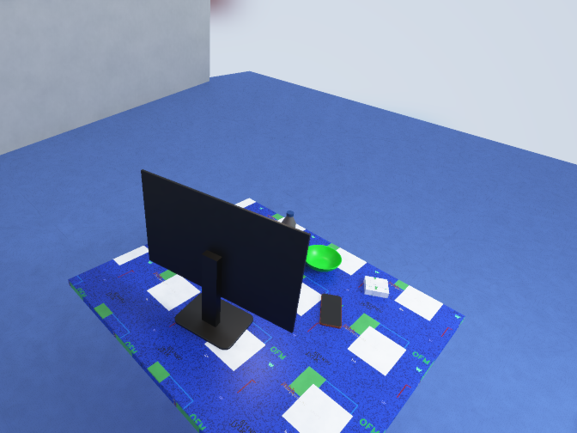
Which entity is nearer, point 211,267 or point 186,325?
point 211,267

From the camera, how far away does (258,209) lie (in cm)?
189.8

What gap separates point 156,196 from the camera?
3.725 feet

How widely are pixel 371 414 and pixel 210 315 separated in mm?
534

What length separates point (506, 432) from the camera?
1.803 metres

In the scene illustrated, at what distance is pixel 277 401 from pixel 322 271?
0.560 metres

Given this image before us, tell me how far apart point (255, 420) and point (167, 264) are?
54.6 centimetres

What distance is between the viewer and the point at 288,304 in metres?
1.069

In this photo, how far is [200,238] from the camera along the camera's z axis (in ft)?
3.685

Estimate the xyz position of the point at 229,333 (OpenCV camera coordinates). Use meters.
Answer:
(-0.187, 0.371, 1.220)

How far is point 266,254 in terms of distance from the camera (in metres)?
1.027

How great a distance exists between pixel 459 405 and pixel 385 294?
33.17 inches

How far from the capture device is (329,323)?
1.316 meters

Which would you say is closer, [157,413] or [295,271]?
[295,271]

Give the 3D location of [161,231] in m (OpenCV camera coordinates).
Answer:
(-0.398, 0.049, 1.196)

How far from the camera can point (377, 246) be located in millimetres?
2894
